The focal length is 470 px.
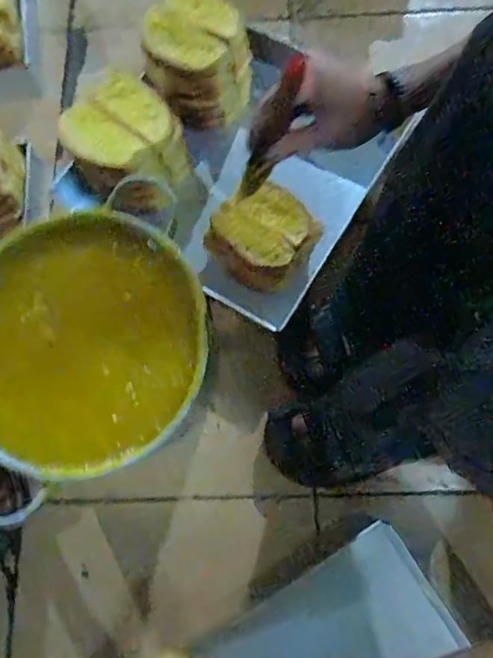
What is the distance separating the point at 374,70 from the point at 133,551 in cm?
89.6

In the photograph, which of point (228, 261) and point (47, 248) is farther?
point (228, 261)

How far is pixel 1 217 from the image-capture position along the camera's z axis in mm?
728

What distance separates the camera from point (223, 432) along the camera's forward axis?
665 millimetres

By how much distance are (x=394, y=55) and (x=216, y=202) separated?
1.455 ft

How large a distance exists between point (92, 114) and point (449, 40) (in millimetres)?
674

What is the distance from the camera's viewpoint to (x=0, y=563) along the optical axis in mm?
629

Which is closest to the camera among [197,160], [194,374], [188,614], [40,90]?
[194,374]

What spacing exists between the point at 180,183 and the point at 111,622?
0.632m

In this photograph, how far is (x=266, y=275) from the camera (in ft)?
2.211

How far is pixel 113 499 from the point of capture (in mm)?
655

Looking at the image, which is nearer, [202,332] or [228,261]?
[202,332]

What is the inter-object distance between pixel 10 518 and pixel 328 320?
425mm

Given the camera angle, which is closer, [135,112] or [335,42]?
[135,112]

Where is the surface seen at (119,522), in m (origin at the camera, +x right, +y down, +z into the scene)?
(-0.171, 0.261, 0.647)

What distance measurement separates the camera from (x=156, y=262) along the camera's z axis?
0.544 metres

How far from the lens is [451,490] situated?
62.4cm

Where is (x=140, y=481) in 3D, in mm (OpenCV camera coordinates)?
(-146, 211, 658)

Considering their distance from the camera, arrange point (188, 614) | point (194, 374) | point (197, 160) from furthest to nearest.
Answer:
point (197, 160)
point (188, 614)
point (194, 374)

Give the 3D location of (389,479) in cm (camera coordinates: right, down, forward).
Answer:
(19.5, 20.5, 63.7)

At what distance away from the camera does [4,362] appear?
0.550m

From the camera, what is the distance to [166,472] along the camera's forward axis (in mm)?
659

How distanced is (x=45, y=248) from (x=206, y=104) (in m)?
0.344
